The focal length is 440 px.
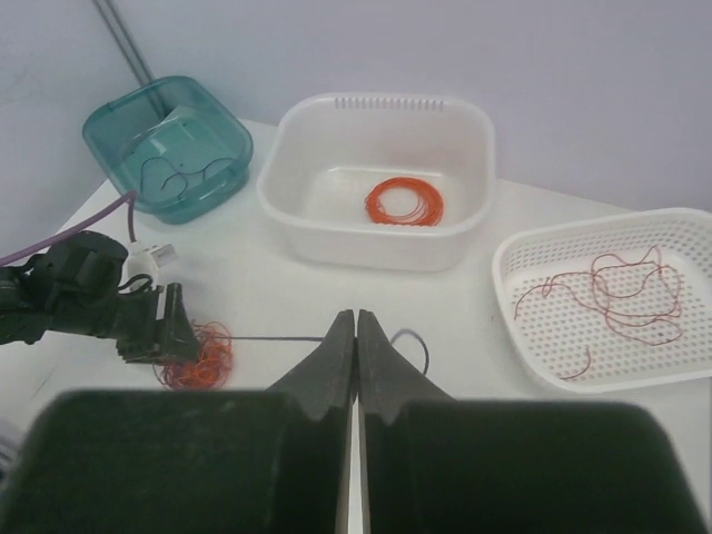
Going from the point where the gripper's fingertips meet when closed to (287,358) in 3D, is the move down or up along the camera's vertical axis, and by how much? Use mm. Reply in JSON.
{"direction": "down", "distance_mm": 120}

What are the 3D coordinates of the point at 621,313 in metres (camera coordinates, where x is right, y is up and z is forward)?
(0.384, -0.071, 0.640)

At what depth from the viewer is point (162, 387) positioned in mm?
637

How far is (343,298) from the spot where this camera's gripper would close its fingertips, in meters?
0.558

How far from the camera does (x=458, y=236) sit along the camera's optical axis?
586 mm

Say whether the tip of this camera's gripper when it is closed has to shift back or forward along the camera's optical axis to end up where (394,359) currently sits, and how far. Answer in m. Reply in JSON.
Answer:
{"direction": "back", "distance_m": 0.052}

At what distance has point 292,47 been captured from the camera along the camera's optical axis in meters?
0.760

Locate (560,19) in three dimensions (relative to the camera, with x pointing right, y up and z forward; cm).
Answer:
(25.6, 31.9, 56.3)

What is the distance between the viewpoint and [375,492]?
6.1 centimetres

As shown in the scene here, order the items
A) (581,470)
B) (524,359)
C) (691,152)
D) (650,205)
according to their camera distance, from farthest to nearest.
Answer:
1. (650,205)
2. (691,152)
3. (524,359)
4. (581,470)

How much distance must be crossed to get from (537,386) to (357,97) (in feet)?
1.777

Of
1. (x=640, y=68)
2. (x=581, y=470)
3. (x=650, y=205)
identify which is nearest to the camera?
(x=581, y=470)

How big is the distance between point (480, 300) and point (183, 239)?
53.8 cm

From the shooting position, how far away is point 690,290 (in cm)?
65.2

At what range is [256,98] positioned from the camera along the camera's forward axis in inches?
35.36

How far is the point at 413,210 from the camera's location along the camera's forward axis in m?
0.782

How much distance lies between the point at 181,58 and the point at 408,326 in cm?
72.1

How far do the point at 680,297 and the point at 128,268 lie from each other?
790mm

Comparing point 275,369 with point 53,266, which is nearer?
point 53,266

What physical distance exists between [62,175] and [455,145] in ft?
2.588

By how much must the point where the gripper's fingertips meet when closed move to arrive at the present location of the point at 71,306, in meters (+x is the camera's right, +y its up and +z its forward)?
(-0.309, -0.027, 0.303)

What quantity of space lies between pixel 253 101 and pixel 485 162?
1.726ft

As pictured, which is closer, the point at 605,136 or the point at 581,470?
the point at 581,470

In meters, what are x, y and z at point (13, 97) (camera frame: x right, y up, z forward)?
(-0.618, 0.295, 0.753)

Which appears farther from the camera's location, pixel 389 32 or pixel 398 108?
pixel 398 108

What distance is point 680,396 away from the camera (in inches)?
23.46

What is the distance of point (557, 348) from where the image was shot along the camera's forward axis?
0.615 metres
